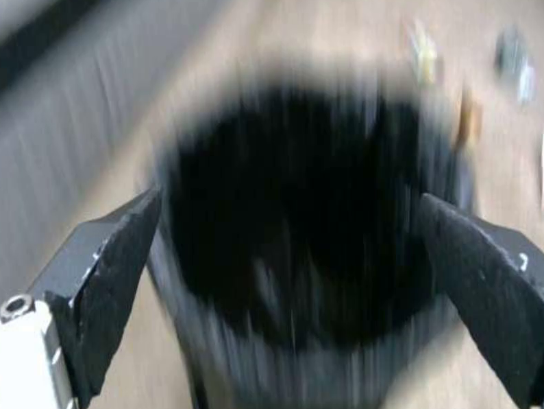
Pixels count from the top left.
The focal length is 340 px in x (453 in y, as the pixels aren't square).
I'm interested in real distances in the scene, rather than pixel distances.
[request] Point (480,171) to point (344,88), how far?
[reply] They're about 52.1 centimeters apart.
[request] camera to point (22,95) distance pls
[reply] 46.6 centimeters or so.
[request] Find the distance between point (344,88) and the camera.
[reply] Around 34.7 centimeters.
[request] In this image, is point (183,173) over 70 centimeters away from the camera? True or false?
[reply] false
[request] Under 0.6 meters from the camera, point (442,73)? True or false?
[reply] false
